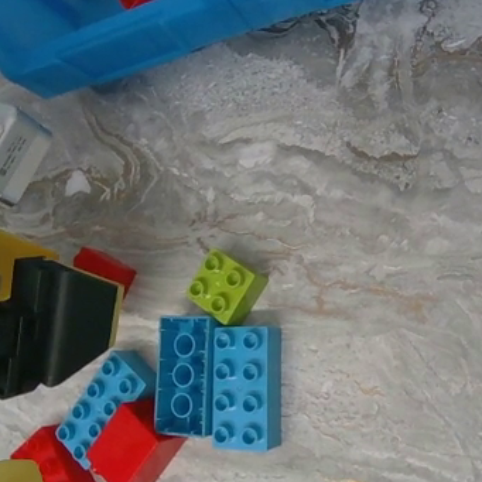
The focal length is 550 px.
Is the green brick @ (226, 289)'s width under 50 millimeters?
[1] Yes
[2] No
[1]
How far is the blue bin @ (57, 41) from where the picture was taken?
[1] 200 millimeters
[2] 125 millimeters
[3] 320 millimeters
[3]
